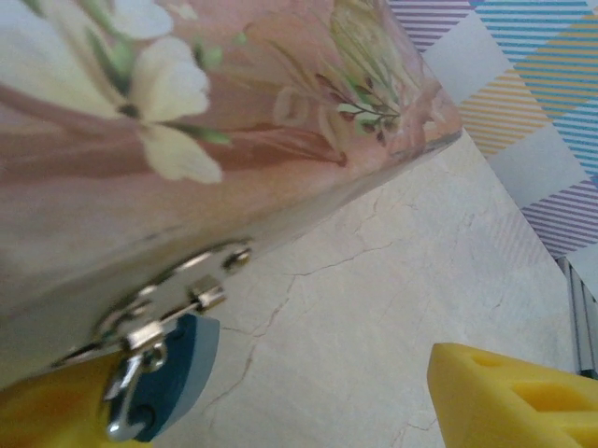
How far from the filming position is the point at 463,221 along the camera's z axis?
325 millimetres

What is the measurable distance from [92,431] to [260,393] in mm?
74

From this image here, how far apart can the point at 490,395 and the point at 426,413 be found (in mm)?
134

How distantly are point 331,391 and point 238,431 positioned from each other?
1.79 inches

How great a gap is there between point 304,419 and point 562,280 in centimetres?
46.5

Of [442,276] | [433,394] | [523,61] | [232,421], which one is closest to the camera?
[433,394]

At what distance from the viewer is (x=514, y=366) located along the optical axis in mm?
75

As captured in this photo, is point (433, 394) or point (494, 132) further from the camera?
point (494, 132)

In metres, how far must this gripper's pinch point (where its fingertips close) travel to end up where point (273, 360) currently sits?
0.048

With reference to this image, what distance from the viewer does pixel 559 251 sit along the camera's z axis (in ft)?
1.725

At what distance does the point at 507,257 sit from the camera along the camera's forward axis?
36.0cm

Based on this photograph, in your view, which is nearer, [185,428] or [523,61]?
[185,428]

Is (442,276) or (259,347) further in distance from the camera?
(442,276)

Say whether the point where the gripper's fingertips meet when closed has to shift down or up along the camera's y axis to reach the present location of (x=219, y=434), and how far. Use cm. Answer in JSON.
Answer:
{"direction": "down", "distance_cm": 3.0}

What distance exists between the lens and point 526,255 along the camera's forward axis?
15.94 inches

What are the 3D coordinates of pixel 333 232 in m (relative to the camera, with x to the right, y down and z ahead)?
(0.021, 0.004, 0.195)

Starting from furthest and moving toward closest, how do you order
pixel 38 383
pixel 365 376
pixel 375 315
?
1. pixel 375 315
2. pixel 365 376
3. pixel 38 383

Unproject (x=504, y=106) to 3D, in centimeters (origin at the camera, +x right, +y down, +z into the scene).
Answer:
(28.6, -16.1, 49.5)

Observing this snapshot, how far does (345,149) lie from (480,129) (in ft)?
1.749

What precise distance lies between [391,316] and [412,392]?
38 mm

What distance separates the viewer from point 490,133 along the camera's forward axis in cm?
51.6

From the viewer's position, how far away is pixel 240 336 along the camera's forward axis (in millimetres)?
133

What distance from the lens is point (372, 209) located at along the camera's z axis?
23.2 centimetres

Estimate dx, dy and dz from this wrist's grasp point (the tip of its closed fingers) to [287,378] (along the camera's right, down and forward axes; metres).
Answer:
(-0.003, 0.023, 0.045)

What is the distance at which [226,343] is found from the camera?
5.04 inches

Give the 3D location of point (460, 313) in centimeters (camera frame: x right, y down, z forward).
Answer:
(11.3, 6.0, 24.8)

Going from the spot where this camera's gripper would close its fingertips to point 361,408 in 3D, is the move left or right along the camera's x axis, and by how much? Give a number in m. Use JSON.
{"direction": "right", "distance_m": 0.028}
